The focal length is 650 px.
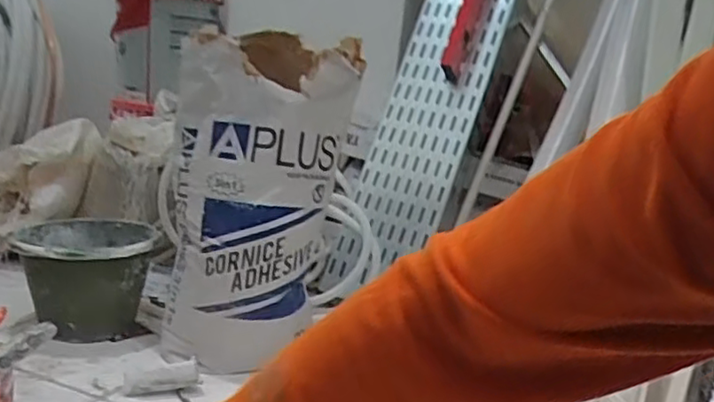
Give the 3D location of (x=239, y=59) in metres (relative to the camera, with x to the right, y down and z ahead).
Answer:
(-0.167, -0.201, 0.925)

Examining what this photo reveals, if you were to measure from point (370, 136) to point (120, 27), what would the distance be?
75.4cm

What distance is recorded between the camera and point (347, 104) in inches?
40.64

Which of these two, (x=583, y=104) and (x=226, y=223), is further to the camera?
(x=583, y=104)

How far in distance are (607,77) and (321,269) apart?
64.7 cm

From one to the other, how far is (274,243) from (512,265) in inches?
26.36

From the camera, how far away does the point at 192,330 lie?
98.9 cm

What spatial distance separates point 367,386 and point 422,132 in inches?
39.61

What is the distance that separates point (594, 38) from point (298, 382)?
3.781ft

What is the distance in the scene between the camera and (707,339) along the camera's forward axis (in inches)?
11.67

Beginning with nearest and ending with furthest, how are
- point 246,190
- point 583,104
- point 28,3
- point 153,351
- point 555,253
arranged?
point 555,253 → point 246,190 → point 153,351 → point 583,104 → point 28,3

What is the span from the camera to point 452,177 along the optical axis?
1301 millimetres

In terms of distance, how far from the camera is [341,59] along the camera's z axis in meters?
0.947

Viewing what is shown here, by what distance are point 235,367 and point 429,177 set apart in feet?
1.746

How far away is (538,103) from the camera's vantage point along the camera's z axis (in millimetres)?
1497

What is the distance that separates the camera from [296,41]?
1060 millimetres

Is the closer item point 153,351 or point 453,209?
point 153,351

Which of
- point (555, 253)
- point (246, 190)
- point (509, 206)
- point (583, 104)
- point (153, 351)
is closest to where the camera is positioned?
point (555, 253)

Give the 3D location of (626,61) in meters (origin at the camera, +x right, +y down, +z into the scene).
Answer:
(0.434, -0.224, 1.060)

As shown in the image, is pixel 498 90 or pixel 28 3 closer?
pixel 498 90

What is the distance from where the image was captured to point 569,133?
1.272m

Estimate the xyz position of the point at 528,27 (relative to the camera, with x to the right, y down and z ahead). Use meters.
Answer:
(0.378, -0.382, 1.448)

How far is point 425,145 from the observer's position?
4.325 ft
